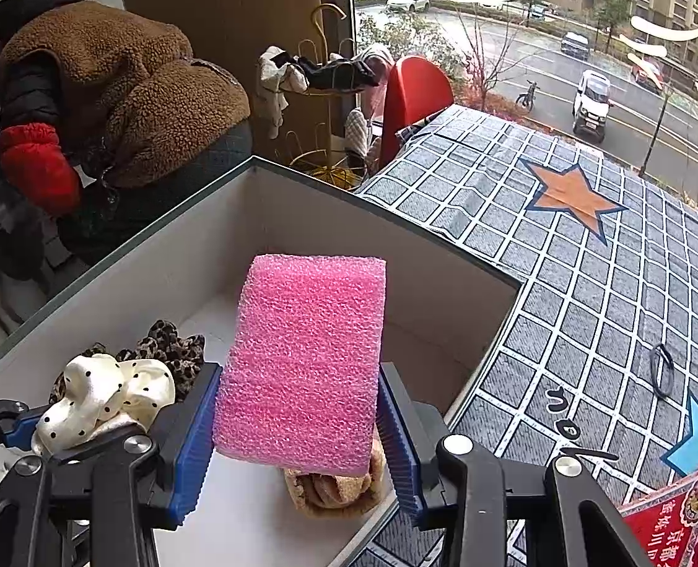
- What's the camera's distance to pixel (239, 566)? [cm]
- 17.0cm
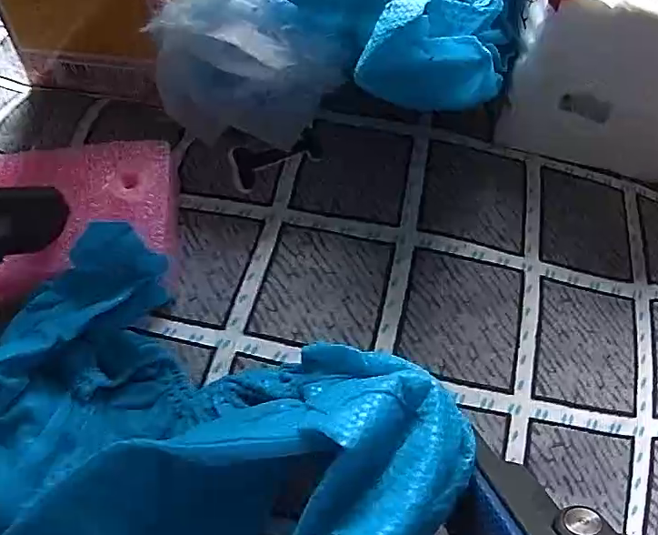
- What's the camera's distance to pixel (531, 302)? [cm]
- 15.3cm
